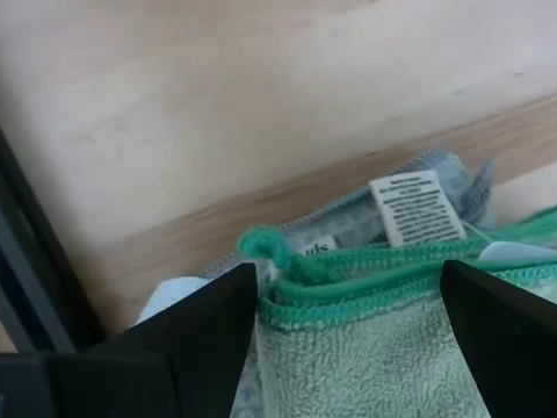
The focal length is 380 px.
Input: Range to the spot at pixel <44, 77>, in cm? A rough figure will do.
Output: 15 cm
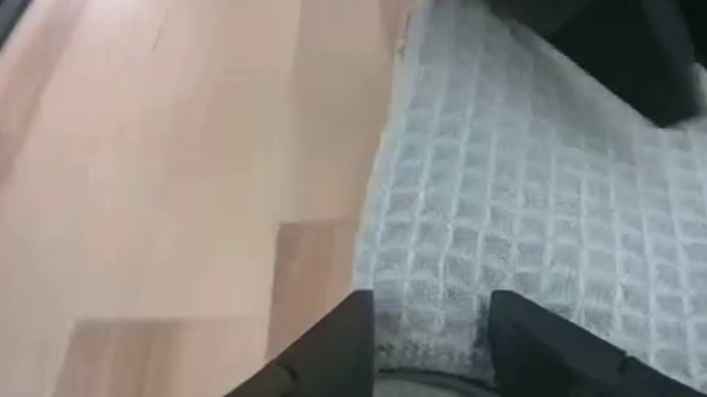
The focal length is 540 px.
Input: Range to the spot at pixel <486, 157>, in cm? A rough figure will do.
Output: 13 cm
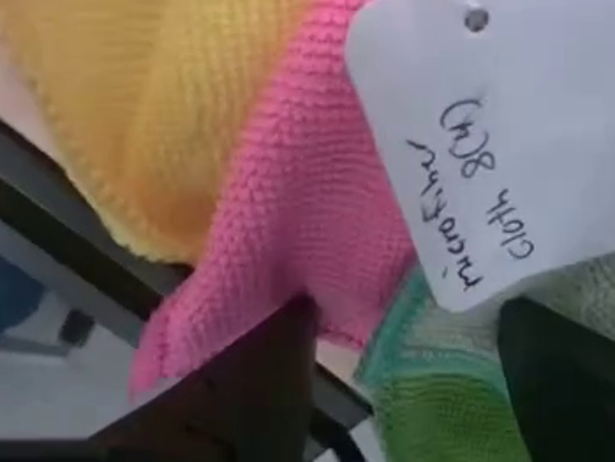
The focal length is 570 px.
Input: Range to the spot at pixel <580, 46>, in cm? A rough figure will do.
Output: 6 cm
